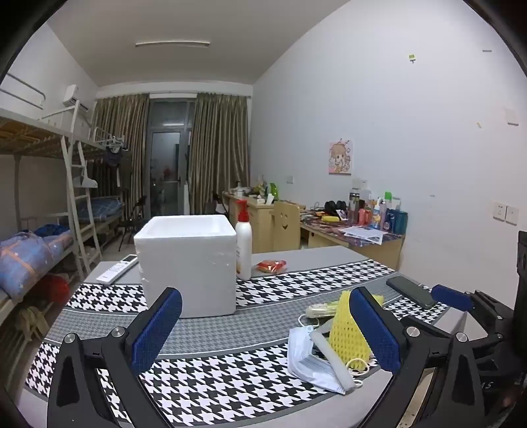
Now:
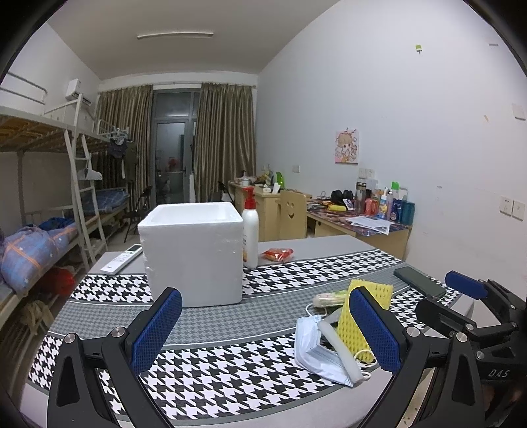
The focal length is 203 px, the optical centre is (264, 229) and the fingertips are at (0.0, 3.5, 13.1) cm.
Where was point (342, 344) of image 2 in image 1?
[334, 353]
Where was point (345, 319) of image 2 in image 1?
[337, 329]
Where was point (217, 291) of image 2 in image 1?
[212, 301]
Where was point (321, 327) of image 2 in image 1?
[313, 337]
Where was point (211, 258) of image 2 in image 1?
[205, 270]
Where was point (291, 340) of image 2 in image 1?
[283, 350]
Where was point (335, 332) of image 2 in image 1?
[327, 342]
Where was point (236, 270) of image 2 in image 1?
[230, 281]
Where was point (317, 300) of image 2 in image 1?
[310, 311]
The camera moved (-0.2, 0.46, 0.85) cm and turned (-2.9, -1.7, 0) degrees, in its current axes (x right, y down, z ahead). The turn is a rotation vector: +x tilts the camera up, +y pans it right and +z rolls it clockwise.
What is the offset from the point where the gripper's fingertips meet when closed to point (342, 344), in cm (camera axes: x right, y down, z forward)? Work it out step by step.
In image 1: (334, 353)
Lens distortion: too large to triangulate
Depth: about 23.1 cm
Right of the camera: about 10.6 cm
Down from the camera: about 15.8 cm
Offset = (right, down, depth) - fingertips = (10.6, 15.8, 23.1) - (0.0, 3.5, 13.1) = (10.6, 12.3, 10.0) cm
Between the fingers? no
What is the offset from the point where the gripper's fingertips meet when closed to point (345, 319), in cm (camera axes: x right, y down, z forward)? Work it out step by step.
In image 1: (337, 329)
Lens distortion: too large to triangulate
Depth: about 25.6 cm
Right of the camera: about 11.6 cm
Down from the camera: about 13.0 cm
Offset = (right, down, depth) - fingertips = (11.6, 13.0, 25.6) - (0.0, 3.5, 13.1) = (11.6, 9.5, 12.5) cm
Between the fingers? no
